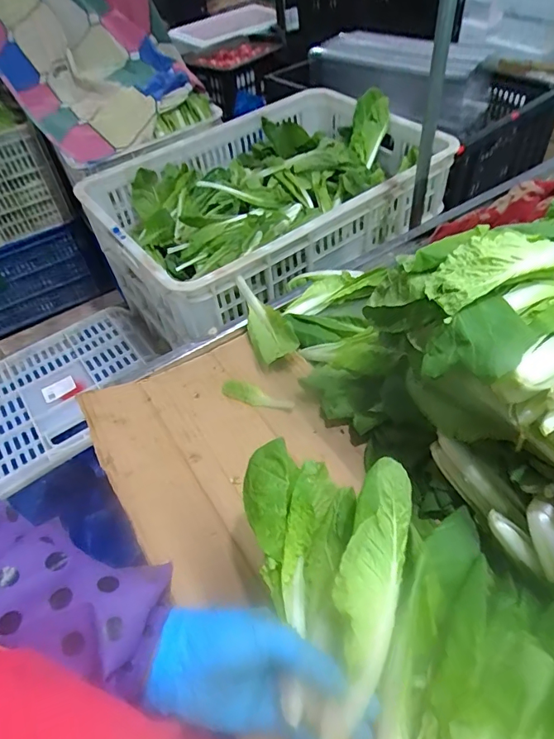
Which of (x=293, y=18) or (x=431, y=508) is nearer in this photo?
(x=431, y=508)

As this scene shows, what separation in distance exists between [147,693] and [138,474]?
24.0 cm

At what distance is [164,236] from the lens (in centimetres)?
86.3

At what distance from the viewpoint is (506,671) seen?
324 mm

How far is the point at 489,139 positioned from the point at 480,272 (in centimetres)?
67.1

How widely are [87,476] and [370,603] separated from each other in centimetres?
70.5

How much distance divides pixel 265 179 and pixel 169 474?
627 mm

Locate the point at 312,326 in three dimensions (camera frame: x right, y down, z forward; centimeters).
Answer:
(4.8, -5.7, 62.6)

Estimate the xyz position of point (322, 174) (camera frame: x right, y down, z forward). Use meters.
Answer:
(0.084, -0.359, 0.859)

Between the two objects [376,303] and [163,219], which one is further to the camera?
[163,219]

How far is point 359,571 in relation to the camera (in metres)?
0.295

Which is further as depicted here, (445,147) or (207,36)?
(207,36)

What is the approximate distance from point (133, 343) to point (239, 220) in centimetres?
34.9

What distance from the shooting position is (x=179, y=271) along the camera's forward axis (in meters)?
0.777

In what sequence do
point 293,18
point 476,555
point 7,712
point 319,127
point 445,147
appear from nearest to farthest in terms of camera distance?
point 7,712 < point 476,555 < point 445,147 < point 319,127 < point 293,18

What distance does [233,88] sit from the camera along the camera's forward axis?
1.659 metres

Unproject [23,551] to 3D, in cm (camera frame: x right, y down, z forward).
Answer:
(-16.4, 11.8, 30.2)

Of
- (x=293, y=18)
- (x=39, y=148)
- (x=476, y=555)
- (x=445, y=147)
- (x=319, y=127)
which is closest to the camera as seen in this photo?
(x=476, y=555)

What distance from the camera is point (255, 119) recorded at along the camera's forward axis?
3.221 feet

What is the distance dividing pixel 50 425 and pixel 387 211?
27.56 inches

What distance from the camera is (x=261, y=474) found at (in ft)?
1.206

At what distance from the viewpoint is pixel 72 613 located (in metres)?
0.276

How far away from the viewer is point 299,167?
0.897m
